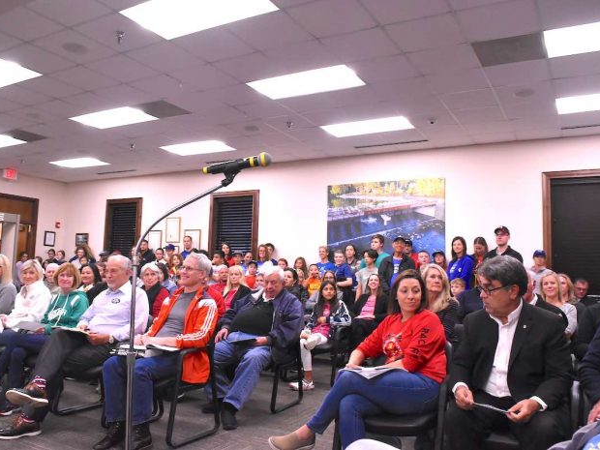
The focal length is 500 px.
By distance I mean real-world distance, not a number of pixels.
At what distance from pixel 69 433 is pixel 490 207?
659 centimetres

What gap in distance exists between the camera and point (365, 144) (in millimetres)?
8167

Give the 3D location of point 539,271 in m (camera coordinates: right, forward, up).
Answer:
(3.22, 6.82, -0.62)

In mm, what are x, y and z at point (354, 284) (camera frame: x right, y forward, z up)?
(826, 7641, -892)

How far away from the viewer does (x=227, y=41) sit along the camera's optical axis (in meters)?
4.64

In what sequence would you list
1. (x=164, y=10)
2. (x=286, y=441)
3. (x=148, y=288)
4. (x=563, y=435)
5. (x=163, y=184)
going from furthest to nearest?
(x=163, y=184), (x=148, y=288), (x=164, y=10), (x=286, y=441), (x=563, y=435)

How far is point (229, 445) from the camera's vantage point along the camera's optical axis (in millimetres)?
3035

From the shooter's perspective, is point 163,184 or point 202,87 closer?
point 202,87

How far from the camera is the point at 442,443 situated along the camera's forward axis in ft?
7.51

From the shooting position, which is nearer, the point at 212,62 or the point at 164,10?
the point at 164,10

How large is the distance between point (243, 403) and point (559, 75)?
4458 millimetres

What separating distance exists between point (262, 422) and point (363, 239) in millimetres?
5451

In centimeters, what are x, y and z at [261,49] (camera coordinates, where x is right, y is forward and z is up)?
(-36, 481, 167)

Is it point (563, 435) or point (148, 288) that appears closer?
point (563, 435)

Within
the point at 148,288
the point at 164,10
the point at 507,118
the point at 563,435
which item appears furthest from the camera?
the point at 507,118

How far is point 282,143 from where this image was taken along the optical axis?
8.23 metres

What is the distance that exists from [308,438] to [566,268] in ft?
20.3

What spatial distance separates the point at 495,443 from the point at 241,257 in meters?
7.73

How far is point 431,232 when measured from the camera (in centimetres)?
815

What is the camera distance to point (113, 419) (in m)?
2.92

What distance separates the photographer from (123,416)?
2934 millimetres

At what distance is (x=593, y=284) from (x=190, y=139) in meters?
6.39

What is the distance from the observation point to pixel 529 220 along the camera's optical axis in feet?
24.8
